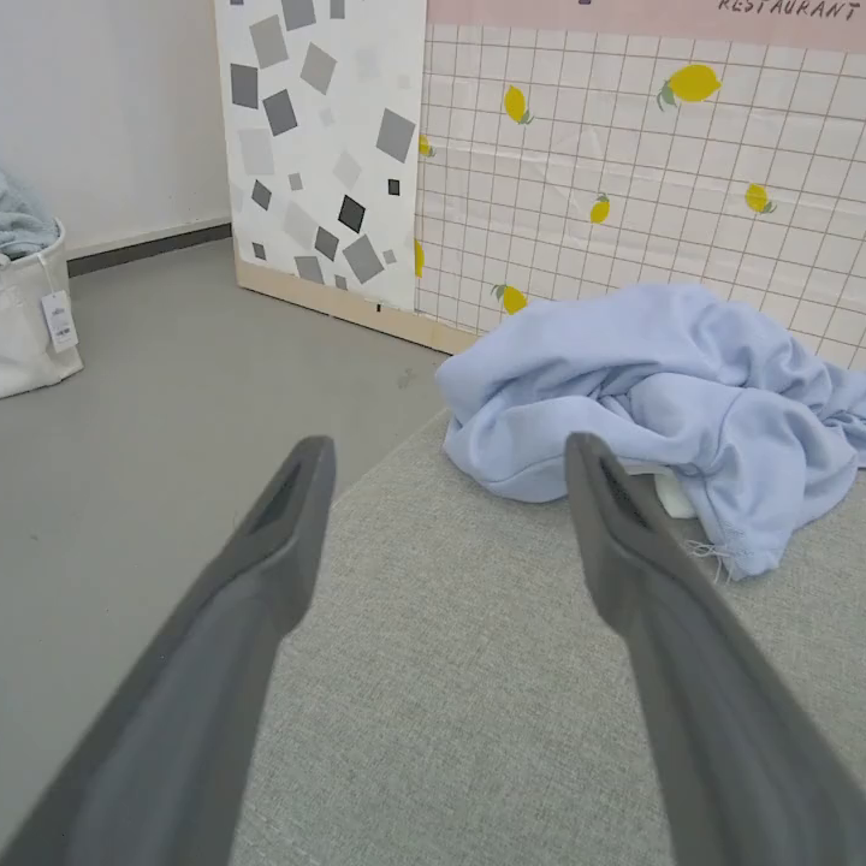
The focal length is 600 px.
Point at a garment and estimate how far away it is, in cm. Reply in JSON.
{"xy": [659, 368], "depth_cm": 31.9}
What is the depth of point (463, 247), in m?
1.106
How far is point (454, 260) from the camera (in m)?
1.131
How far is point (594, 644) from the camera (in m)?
0.247
